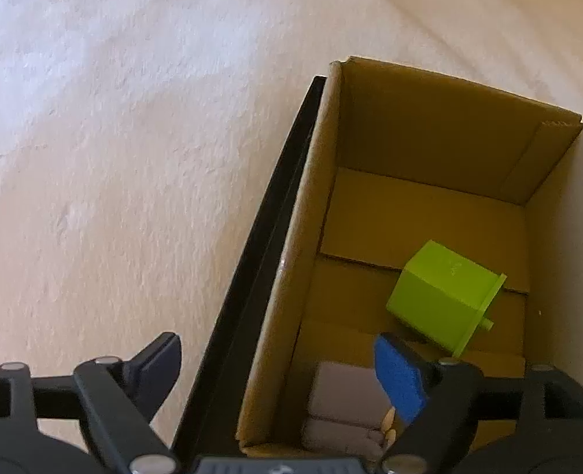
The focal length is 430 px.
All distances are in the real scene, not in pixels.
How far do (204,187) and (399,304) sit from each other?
0.158m

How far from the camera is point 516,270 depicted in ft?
0.807

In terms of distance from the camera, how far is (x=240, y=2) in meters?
0.427

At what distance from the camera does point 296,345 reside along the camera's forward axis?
0.229 metres

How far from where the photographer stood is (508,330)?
23.0 cm

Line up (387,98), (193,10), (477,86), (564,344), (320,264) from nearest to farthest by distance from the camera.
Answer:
(564,344) → (477,86) → (387,98) → (320,264) → (193,10)

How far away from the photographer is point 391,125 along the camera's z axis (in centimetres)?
24.3

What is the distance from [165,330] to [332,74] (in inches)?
6.74

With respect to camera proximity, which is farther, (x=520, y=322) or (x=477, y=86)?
(x=520, y=322)

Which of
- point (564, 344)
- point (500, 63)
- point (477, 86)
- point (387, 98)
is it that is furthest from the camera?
point (500, 63)

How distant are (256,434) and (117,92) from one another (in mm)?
328

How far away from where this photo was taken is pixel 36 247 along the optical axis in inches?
10.83

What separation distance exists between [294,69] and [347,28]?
0.089 m

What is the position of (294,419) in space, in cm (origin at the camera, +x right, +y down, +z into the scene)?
(0.2, 9.4, 20.7)

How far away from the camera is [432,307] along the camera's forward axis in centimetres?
20.4

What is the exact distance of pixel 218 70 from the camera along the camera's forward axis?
0.363 meters

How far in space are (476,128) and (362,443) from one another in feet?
0.588

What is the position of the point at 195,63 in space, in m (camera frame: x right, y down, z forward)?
(-0.089, -0.162, 0.372)

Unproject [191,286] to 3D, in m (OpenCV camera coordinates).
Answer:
(-0.061, 0.030, 0.257)

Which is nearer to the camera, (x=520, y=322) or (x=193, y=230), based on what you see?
(x=520, y=322)

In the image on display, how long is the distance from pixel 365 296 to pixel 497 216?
0.360ft

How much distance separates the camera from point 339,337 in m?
0.232

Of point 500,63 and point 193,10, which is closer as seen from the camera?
point 500,63
